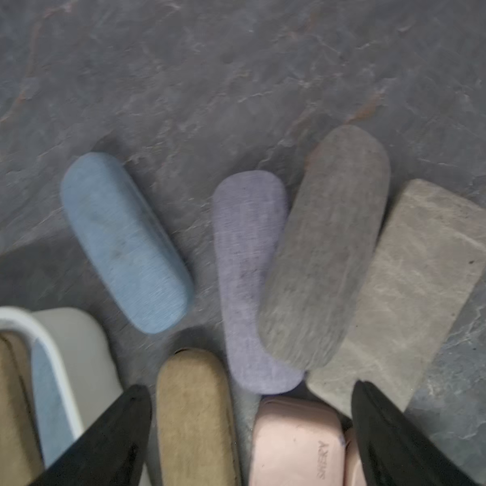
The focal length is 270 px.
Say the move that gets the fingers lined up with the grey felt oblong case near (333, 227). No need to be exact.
50 mm right, 20 mm up

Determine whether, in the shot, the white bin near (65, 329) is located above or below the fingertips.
Above

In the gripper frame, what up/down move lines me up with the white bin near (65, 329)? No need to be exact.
66 mm down

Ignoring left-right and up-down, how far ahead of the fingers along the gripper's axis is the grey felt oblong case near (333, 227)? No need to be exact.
Around 95 mm

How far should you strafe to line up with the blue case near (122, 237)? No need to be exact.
108 mm left

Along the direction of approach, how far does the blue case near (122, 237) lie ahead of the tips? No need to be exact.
Around 138 mm

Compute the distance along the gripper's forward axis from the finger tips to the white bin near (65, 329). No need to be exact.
Around 100 mm

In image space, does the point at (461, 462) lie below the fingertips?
Yes

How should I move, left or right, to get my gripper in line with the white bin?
Left

